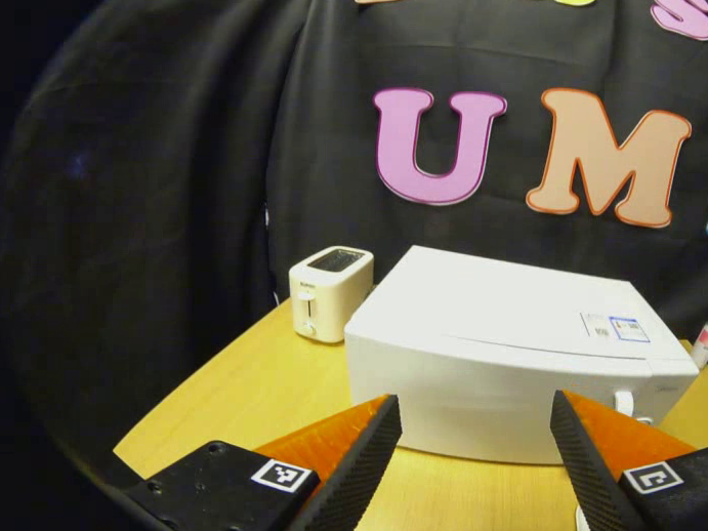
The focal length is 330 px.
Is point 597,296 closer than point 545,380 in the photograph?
No

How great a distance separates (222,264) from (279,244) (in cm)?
17.7

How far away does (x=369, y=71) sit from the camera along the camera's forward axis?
707mm

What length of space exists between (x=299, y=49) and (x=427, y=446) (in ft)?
3.557

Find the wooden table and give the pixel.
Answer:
[453,524]

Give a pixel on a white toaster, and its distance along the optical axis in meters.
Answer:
[331,291], 0.617 meters

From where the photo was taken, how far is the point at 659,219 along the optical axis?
467 millimetres

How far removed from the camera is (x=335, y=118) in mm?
779

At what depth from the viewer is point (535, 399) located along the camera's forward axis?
267 millimetres

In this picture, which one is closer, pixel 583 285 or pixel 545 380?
pixel 545 380

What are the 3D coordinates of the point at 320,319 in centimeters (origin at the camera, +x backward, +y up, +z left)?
(-63.9, -11.8, 7.1)

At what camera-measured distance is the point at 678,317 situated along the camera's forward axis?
19.66 inches

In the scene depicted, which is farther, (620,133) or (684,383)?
(620,133)

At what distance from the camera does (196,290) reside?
77.0 centimetres

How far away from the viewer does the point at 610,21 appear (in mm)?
370

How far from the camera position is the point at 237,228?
33.88 inches

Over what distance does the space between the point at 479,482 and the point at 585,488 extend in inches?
14.68

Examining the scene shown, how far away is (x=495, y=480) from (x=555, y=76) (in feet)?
2.867

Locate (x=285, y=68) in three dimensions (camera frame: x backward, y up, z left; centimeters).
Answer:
(-78.8, 62.4, 26.1)
